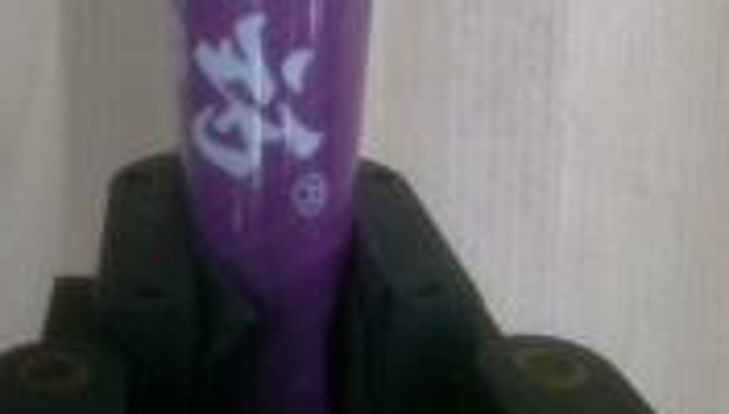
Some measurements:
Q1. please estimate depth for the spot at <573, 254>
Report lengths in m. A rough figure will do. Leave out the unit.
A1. 0.17

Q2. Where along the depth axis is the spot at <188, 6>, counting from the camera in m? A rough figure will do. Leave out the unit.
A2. 0.07

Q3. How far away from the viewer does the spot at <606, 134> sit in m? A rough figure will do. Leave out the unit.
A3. 0.17

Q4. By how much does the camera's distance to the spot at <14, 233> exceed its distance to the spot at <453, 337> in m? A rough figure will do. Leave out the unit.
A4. 0.08

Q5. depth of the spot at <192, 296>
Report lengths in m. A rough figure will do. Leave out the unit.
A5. 0.07

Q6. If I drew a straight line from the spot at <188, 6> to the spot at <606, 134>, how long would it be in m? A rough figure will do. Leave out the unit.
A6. 0.11

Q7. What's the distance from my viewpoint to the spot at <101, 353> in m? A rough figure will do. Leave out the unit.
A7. 0.07

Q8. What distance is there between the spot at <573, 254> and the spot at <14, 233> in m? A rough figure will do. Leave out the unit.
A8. 0.10

